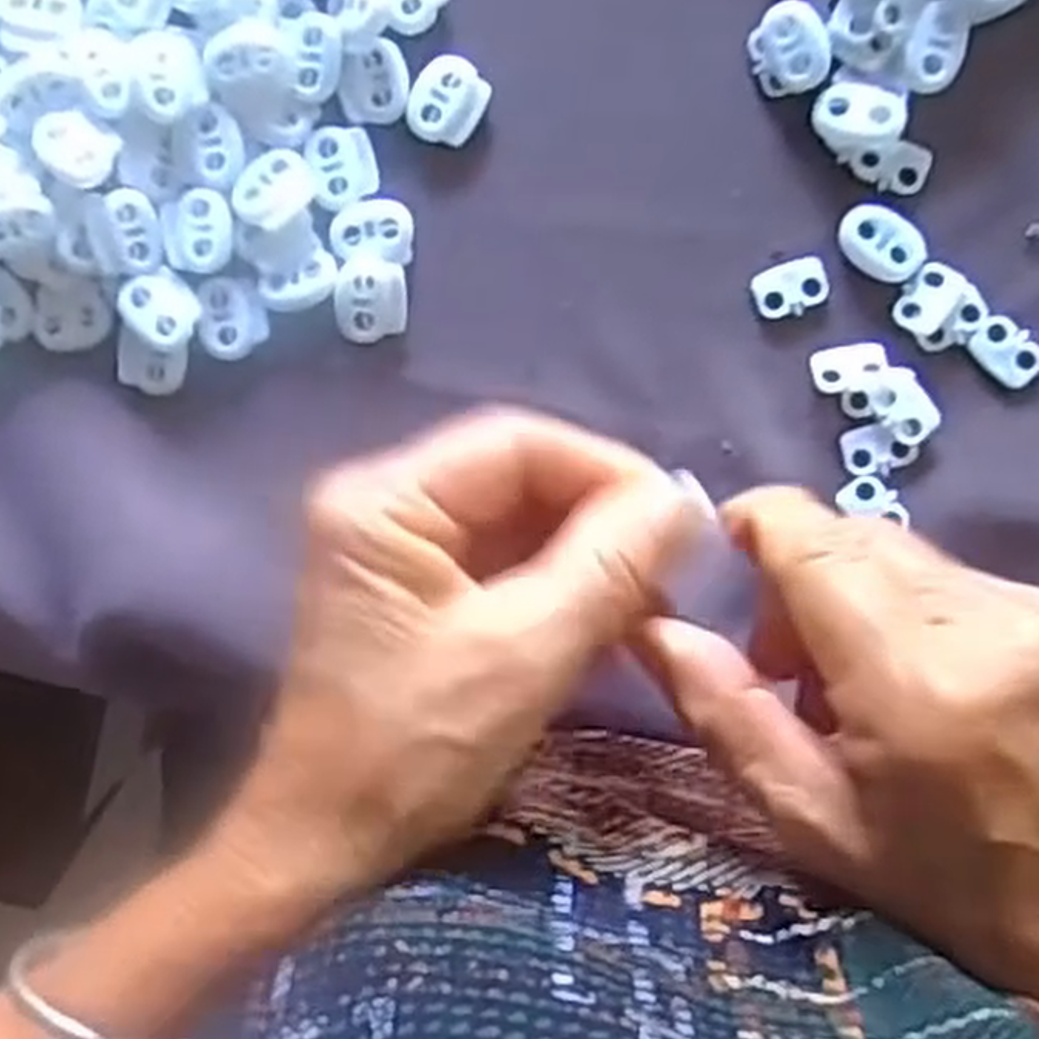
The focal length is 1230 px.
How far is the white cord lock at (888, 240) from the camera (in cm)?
31.7
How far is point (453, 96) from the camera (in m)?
0.33
